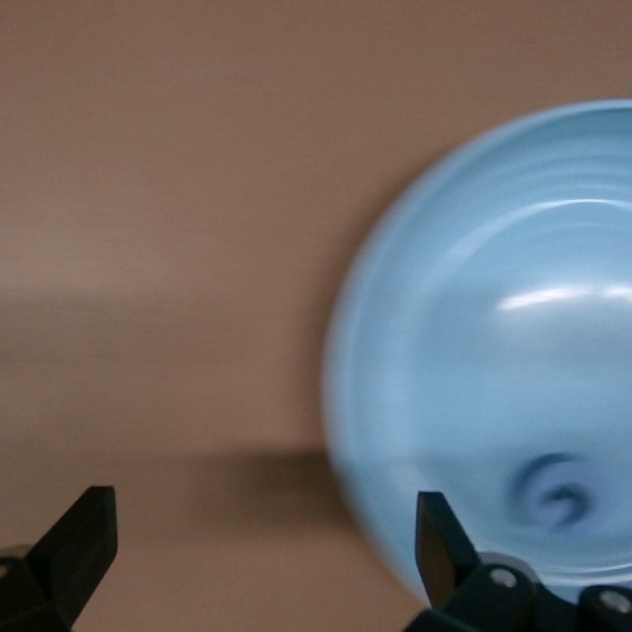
Moving straight along its axis, the tool tip reaches the level of the plate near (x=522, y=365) after 3.6 cm.
I need to move sideways to line up with the plate, and the move is 9.6 cm to the right.
To bring the jaws onto the plate vertically in the wrist view, the gripper should travel 4.2 cm up.
